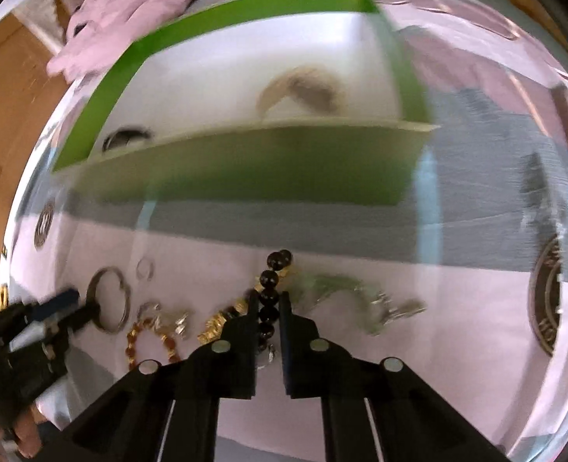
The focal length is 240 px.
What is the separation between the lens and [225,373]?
0.069 metres

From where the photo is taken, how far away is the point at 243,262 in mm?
147

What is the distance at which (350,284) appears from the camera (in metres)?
0.129

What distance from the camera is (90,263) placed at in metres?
0.181

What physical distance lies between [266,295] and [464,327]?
12.2 centimetres

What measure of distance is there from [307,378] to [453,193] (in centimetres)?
14.2

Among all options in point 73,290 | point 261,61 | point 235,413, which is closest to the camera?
point 235,413

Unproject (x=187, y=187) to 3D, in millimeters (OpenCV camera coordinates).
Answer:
(-63, -29, 147)

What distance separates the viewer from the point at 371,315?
0.399 feet

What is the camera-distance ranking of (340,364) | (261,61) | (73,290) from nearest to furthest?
(340,364)
(73,290)
(261,61)

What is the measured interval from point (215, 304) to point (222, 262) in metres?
0.028

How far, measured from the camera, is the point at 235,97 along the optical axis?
196mm

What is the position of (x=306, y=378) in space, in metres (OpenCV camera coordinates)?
(0.008, 0.048, 0.068)

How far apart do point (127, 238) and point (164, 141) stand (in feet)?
0.407

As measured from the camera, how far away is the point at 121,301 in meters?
0.160

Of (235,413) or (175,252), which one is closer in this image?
(235,413)

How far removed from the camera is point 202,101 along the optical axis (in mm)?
205

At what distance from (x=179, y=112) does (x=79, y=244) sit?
0.596ft

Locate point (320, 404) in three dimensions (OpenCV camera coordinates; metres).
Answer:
(0.023, 0.099, 0.111)

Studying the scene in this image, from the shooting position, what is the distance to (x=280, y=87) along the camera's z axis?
0.149 meters

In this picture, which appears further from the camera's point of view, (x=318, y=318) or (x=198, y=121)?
(x=198, y=121)

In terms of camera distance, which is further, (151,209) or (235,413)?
(151,209)

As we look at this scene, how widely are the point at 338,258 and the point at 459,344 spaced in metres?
0.096
